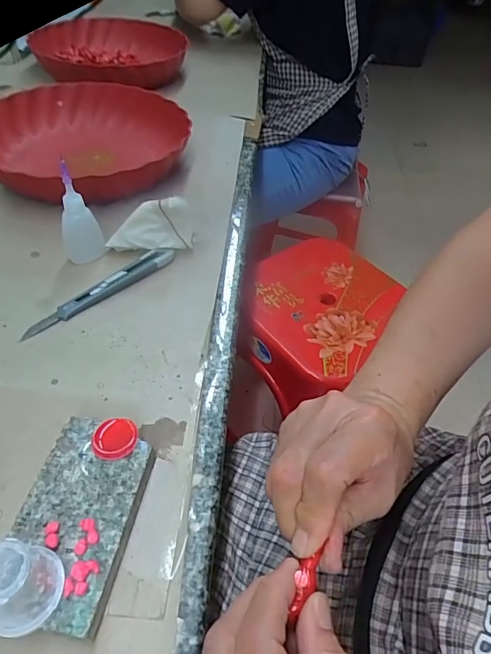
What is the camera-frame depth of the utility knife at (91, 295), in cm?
37.7
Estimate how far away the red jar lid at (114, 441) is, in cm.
27.2
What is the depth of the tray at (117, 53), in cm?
70.1
